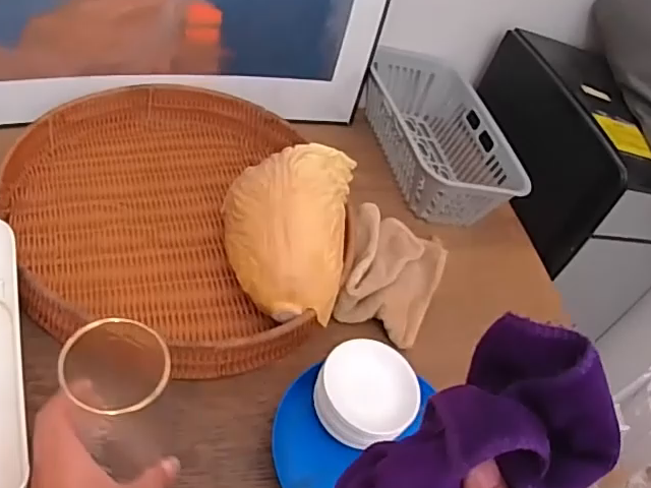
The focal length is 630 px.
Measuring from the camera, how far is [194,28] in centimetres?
63.3

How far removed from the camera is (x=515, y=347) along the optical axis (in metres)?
0.262

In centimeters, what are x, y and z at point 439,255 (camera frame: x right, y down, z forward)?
(12.0, 0.9, 65.3)

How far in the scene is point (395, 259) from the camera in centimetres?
61.7

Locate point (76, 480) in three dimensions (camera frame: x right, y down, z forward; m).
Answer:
(-0.142, 0.139, 0.326)

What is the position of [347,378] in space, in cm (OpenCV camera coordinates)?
(1.9, 10.6, 50.1)

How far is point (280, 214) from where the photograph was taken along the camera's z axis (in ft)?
1.734

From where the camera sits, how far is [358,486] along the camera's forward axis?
0.250 m

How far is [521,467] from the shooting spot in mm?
251

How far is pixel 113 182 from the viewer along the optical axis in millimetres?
617

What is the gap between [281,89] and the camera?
0.744 metres

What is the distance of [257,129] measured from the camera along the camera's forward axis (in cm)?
69.2
